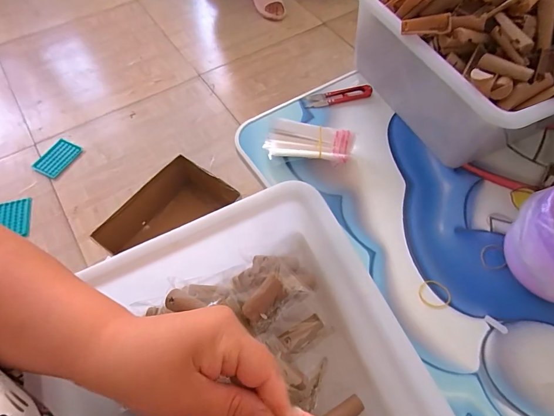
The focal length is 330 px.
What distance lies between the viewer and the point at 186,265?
0.352m

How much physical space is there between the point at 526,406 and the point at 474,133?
0.899 ft

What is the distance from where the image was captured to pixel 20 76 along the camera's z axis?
1.351 meters

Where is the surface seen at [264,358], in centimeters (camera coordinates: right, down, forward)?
(-0.8, 9.4, 20.8)

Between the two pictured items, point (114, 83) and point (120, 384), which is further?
point (114, 83)

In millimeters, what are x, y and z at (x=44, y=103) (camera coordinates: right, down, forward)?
(-833, -375, 1197)

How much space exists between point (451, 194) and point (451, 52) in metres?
0.165

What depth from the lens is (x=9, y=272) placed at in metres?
0.231

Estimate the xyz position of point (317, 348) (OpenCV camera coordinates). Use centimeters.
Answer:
(4.3, 15.2, 36.1)

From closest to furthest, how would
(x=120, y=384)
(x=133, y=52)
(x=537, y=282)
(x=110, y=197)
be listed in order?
(x=120, y=384) < (x=537, y=282) < (x=110, y=197) < (x=133, y=52)

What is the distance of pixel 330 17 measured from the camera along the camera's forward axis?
1.574m

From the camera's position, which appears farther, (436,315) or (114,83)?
(114,83)

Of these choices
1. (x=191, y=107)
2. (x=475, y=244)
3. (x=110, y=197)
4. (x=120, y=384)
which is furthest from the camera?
(x=191, y=107)

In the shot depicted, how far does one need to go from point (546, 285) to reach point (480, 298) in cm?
5.7

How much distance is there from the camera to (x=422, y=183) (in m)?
0.426

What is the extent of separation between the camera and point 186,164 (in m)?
0.909

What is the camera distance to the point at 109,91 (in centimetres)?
126.7

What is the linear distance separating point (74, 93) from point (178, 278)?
123.1 cm

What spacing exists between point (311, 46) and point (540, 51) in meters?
1.202

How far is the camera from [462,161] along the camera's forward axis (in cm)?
42.6

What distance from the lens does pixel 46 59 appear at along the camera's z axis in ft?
4.365

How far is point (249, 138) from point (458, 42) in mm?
263

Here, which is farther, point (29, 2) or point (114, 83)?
point (29, 2)
